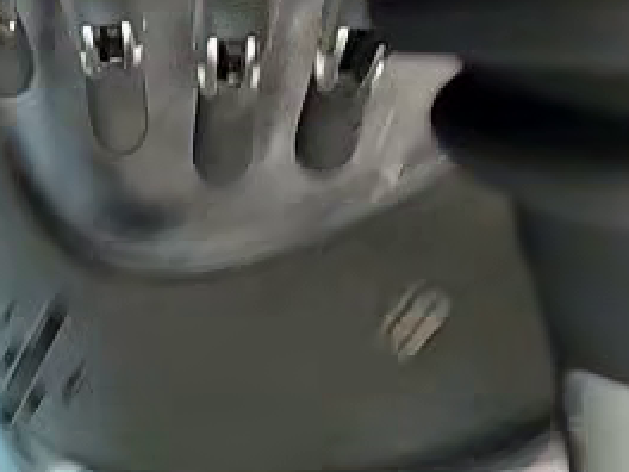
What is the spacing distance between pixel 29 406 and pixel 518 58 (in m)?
0.22

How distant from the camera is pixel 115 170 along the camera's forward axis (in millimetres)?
234

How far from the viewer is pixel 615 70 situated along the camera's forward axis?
0.180 ft

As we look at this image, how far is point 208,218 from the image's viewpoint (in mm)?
223

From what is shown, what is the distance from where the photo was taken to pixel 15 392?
24.8 cm

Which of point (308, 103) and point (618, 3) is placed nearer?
point (618, 3)

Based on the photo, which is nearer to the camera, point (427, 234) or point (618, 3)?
point (618, 3)

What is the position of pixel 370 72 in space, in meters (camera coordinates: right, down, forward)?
(0.010, -0.032, 0.156)

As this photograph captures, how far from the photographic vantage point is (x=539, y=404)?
0.17 m

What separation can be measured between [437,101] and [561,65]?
16 mm

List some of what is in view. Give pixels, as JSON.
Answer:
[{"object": "door", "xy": [291, 351]}]

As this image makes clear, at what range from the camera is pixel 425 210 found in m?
0.20

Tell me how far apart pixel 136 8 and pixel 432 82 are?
0.09 m

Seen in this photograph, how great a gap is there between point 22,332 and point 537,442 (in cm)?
17.3

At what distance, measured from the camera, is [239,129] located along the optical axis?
0.561 ft

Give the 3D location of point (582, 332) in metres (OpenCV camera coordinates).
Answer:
(0.023, 0.009, 0.069)

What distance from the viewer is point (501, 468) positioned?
0.622 ft
